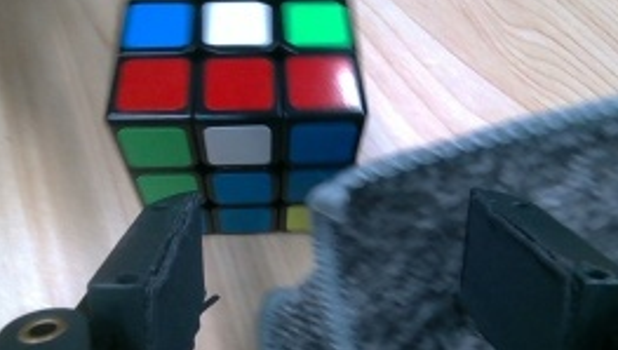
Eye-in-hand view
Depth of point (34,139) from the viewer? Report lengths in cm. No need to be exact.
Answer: About 17 centimetres
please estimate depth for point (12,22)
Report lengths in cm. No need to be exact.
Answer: About 19 centimetres
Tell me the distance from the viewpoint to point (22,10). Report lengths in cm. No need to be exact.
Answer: About 20 centimetres
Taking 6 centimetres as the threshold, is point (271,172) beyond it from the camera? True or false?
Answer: True
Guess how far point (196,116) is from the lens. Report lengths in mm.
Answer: About 95 millimetres
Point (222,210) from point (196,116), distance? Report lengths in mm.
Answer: About 49 millimetres
